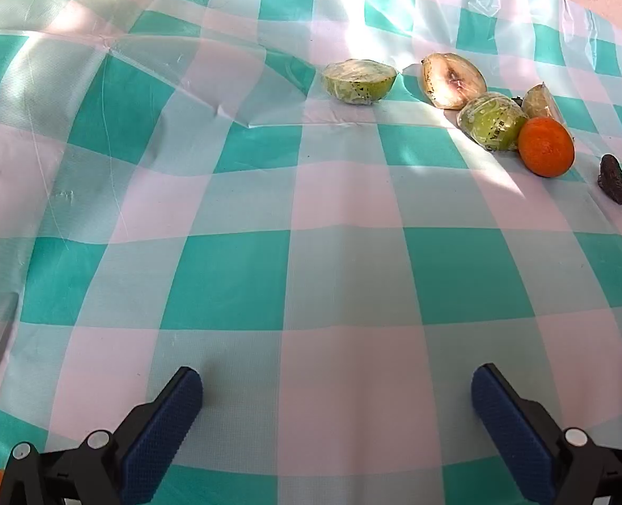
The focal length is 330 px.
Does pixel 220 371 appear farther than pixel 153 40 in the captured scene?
No

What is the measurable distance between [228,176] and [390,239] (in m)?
0.111

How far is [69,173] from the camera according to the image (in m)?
0.143

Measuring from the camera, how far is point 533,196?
17.5 cm

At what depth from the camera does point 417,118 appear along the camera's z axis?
24.3cm

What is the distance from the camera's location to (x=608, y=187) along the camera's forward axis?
17.0cm

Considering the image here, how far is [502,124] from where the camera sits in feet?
0.638

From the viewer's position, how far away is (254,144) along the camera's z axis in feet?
0.735

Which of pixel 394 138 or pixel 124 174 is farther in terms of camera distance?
pixel 394 138

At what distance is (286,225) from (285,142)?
86 mm

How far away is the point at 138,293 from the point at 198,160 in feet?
0.354

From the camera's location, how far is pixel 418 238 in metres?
0.155

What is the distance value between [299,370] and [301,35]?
31.8cm

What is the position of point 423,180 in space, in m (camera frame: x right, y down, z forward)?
(0.067, -0.045, 0.186)

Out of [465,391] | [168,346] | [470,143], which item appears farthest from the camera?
[470,143]

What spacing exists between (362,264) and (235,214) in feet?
0.248

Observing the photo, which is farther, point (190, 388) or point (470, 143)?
point (470, 143)

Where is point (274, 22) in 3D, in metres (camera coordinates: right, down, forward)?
(-0.043, -0.242, 0.278)

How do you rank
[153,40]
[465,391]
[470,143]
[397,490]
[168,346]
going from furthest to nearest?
[470,143], [153,40], [168,346], [465,391], [397,490]

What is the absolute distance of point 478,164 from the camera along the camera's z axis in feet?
0.651

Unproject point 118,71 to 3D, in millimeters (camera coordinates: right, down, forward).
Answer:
(-115, -108, 145)

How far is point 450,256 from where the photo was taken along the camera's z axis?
5.75 inches

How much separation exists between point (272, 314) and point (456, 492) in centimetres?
10.0
